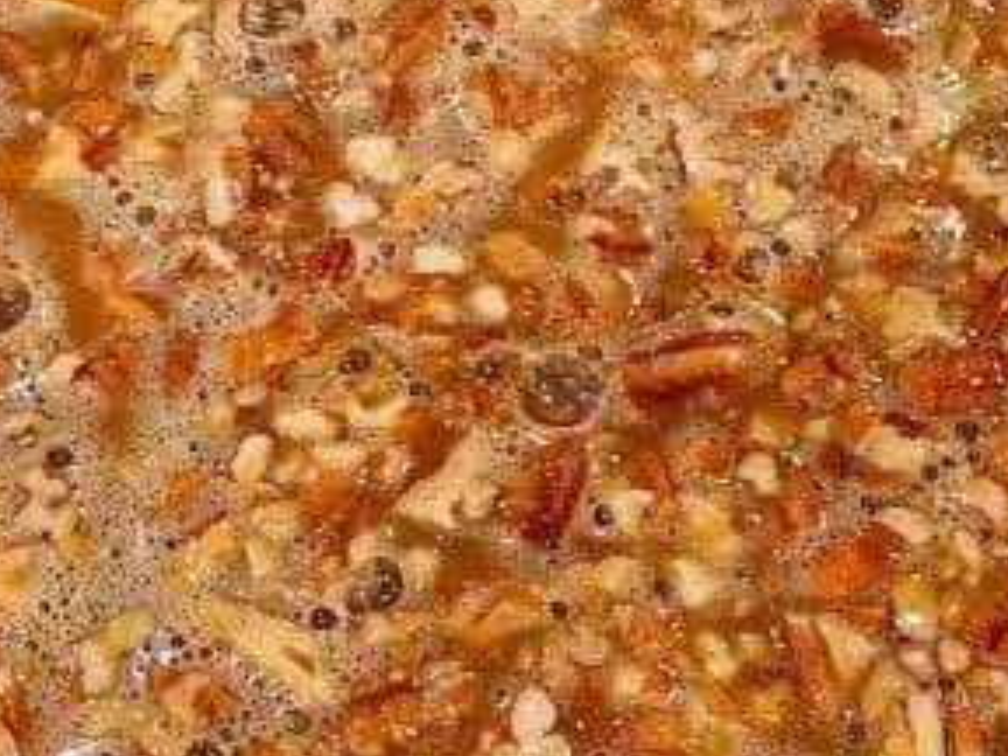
What is the distance between the camera and the spot at pixel (330,295)?

17.6 inches

Estimate how far from the lens the pecan piece located at (698,358) is.

17.4 inches

Kindly provide the distance between the spot at pixel (645,383) and the pecan piece located at (698,358).

0.3 inches

Using depth, how far is the spot at pixel (145,29) from the spot at pixel (148,78)?

0.3 inches

Say the depth of the spot at pixel (145,29).

18.3 inches

Give me the depth of the spot at pixel (148,78).

18.2 inches

What's the camera's distance to the spot at pixel (645,383)?

17.4 inches

